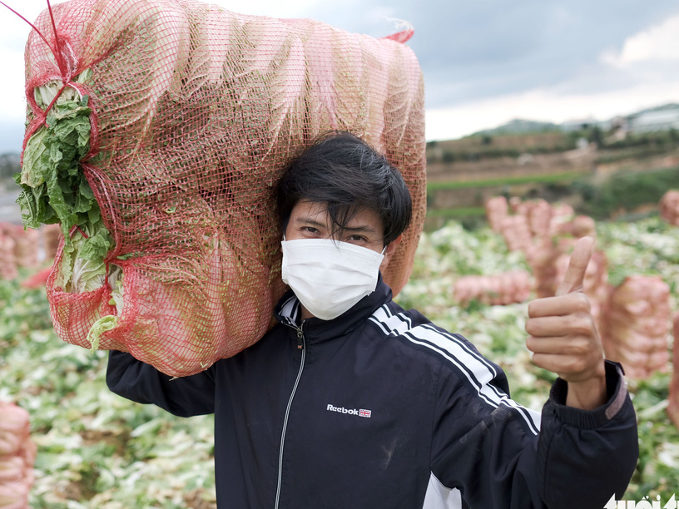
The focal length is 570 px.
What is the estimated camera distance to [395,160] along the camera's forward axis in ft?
6.08

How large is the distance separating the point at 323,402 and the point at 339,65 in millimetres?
938

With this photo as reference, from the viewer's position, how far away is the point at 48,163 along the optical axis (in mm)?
1305

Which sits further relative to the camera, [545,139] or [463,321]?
[545,139]

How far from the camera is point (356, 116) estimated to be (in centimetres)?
167

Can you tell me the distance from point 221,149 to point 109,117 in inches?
10.7

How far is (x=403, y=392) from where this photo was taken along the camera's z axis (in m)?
1.37

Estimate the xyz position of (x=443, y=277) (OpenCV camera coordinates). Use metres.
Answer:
(1.55, 0.35, 8.66)

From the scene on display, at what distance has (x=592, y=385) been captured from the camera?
104 centimetres

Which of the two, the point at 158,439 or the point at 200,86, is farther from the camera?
the point at 158,439

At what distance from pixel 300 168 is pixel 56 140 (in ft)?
1.91

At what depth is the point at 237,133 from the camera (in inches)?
56.9

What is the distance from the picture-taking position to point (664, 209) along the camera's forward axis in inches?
527

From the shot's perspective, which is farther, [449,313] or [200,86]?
[449,313]

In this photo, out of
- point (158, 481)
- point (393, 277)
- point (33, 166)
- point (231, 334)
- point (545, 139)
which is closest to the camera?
point (33, 166)

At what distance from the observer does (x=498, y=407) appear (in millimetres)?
1237

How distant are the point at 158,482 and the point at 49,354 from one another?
2452 mm

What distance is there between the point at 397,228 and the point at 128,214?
0.70 metres

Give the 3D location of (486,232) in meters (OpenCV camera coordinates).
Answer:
(3.17, -0.47, 12.48)

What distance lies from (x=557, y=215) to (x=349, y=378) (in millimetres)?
10313

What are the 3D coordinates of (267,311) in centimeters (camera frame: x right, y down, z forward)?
(-21, 17, 165)

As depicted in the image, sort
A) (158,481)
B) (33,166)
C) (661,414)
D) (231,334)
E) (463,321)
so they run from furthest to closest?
1. (463,321)
2. (661,414)
3. (158,481)
4. (231,334)
5. (33,166)

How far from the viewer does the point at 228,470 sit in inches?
64.6
